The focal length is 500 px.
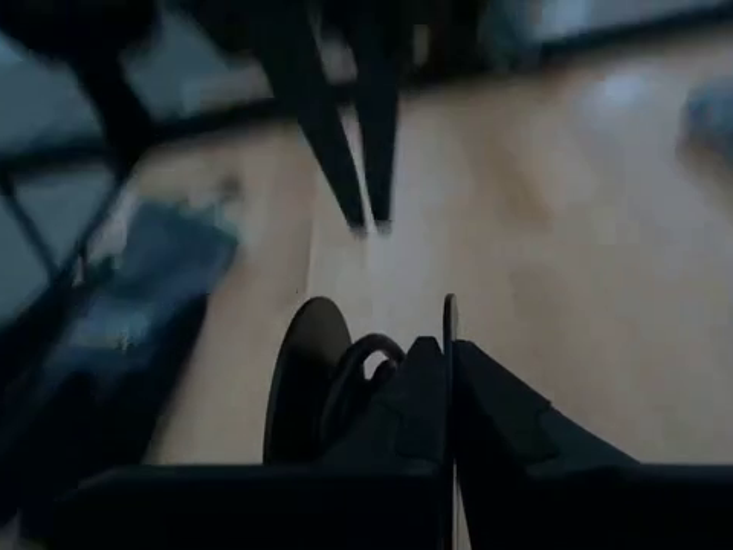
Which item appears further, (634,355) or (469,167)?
(469,167)

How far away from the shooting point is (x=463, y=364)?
0.09 metres

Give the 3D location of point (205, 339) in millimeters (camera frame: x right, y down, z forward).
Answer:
(-101, 41, 320)

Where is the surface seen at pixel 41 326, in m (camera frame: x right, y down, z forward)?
(-0.188, 0.030, 0.299)

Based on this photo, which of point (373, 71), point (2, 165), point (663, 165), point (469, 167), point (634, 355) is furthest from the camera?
point (2, 165)

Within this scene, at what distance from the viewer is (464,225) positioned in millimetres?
343

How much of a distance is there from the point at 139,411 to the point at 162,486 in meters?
0.26

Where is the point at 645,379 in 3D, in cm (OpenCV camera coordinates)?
(13.3, 5.0, 22.7)

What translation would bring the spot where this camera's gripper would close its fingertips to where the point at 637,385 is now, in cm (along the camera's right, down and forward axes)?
(11.1, 3.4, 11.8)

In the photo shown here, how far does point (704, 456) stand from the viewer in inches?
7.69

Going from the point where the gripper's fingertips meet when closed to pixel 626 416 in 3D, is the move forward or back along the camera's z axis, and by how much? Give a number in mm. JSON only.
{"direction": "forward", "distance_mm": 108}

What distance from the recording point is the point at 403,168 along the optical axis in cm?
41.6

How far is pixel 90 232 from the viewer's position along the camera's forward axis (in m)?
0.46

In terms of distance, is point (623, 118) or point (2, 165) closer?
point (623, 118)

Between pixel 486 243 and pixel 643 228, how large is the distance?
0.10m

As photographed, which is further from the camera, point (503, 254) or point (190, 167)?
point (190, 167)

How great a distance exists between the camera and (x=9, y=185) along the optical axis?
0.58 m

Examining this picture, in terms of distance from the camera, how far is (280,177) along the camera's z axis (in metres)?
0.45

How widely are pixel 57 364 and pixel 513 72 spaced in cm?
46.9

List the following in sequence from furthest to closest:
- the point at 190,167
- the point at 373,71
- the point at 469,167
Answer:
the point at 190,167 → the point at 469,167 → the point at 373,71

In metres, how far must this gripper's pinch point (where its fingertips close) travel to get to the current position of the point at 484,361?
0.02

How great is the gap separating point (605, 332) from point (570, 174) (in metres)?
0.15

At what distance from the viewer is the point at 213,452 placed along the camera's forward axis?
0.26m

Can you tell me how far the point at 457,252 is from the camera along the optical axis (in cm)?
32.3

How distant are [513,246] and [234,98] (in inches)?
16.10

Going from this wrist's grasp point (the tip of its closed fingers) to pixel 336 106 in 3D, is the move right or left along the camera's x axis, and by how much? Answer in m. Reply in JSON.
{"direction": "left", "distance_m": 0.026}

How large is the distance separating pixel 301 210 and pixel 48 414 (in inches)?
8.77
